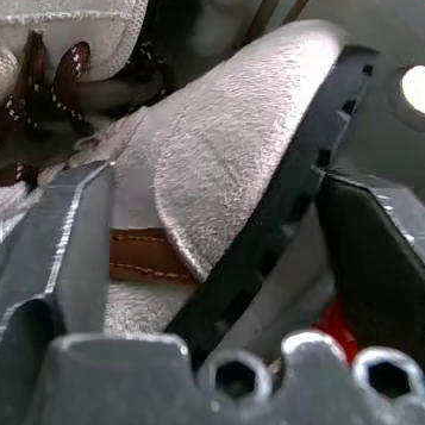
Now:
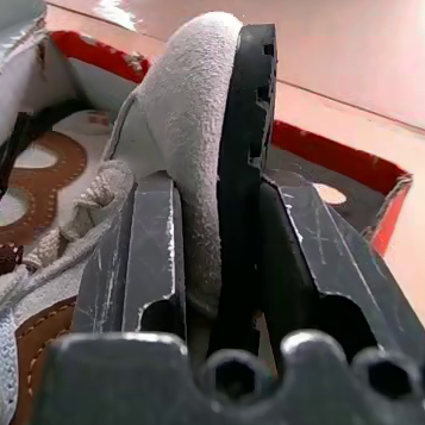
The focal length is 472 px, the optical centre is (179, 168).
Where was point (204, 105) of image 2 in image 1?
moved
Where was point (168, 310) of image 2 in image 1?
on the gripper
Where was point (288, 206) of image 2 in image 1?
on the gripper
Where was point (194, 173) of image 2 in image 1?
moved
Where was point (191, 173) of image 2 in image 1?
moved
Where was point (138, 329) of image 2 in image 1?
on the gripper
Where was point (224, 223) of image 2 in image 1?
moved
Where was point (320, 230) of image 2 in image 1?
on the gripper
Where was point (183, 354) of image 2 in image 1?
on the gripper
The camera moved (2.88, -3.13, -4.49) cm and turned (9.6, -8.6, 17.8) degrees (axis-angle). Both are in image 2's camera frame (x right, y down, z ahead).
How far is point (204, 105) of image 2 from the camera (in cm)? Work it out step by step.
In image 1: it moved, so can't triangulate
Estimated depth: about 8.9 cm
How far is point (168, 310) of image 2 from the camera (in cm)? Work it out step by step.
In image 1: it moves with the camera, so can't triangulate
Estimated depth: about 6.1 cm
